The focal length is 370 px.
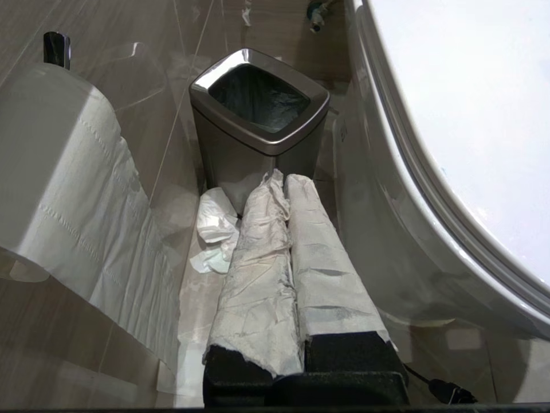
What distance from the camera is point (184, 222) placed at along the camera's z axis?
75.3cm

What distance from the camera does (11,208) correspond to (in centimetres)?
16.1

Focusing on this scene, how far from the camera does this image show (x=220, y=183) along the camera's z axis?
2.654 feet

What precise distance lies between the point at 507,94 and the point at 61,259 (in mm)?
475

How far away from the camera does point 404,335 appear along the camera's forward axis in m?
0.752

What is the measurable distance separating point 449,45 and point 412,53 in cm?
4.7

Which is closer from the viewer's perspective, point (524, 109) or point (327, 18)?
point (524, 109)

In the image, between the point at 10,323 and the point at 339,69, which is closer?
the point at 10,323

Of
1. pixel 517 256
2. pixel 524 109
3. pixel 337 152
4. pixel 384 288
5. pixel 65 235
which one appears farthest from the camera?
pixel 337 152

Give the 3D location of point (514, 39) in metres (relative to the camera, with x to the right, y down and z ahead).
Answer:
(0.296, -0.207, 0.485)

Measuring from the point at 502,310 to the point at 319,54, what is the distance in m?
0.880

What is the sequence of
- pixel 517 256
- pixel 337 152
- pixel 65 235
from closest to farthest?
pixel 65 235 → pixel 517 256 → pixel 337 152

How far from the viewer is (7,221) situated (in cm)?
15.8

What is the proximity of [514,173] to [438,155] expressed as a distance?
0.238 ft

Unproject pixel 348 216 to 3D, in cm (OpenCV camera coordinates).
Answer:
(15.4, 2.2, 80.9)

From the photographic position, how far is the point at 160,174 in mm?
580

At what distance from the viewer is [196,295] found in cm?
78.9

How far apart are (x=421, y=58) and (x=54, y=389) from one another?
548 mm

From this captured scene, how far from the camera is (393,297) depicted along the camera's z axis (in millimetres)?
695

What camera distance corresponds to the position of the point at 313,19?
0.941 m

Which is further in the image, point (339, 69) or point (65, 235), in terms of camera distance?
point (339, 69)

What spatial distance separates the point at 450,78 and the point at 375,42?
4.46 inches

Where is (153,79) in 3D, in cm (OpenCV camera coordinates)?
(-17.2, -18.0, 51.7)
